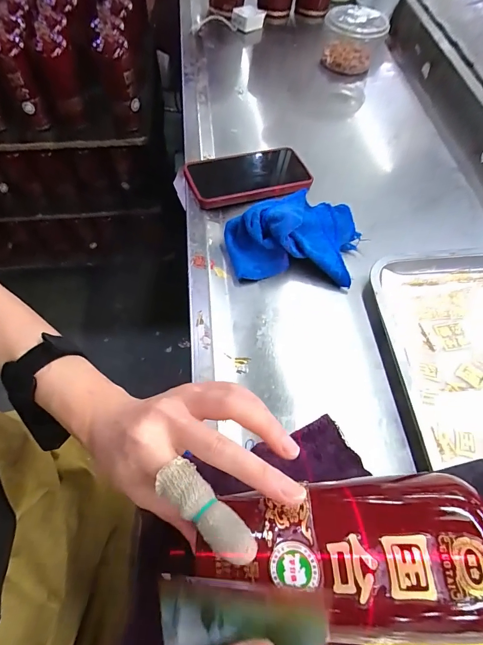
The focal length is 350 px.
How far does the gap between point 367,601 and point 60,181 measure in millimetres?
1099

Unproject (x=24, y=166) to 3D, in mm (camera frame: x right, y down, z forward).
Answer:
(-563, -398, 922)

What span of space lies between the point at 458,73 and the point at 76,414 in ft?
2.71

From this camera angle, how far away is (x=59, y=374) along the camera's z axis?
28.0 centimetres

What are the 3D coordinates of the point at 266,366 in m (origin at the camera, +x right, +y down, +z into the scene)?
(0.025, 0.047, 0.362)

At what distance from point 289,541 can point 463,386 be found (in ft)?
0.90

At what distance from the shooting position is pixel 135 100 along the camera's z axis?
81.5 cm

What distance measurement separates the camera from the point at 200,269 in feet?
1.37

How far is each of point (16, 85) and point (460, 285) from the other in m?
0.92

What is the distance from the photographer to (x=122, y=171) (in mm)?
972

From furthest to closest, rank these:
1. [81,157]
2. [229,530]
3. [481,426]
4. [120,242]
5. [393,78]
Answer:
[120,242] > [81,157] > [393,78] > [481,426] > [229,530]

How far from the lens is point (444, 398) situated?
1.165 ft

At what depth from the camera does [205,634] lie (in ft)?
0.52

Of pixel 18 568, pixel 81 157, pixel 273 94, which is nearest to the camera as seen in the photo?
pixel 18 568

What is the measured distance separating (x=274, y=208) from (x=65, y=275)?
1059mm

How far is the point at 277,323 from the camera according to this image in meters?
0.39

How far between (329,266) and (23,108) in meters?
0.81

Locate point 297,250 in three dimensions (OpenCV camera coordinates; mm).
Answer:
(64, -81, 420)

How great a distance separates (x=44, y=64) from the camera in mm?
751

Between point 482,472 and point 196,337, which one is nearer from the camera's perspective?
point 482,472

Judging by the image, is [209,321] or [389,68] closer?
[209,321]

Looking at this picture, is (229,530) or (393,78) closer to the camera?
(229,530)

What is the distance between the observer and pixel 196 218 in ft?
1.54
